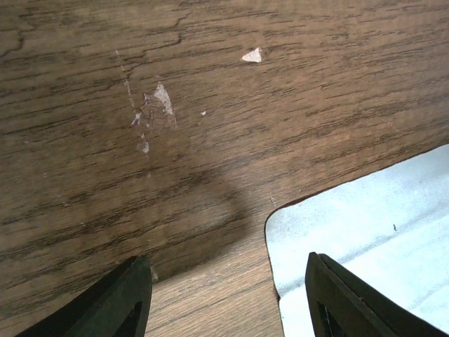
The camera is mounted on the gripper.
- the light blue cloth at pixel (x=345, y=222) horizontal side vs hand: right
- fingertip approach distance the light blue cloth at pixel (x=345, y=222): 37 mm
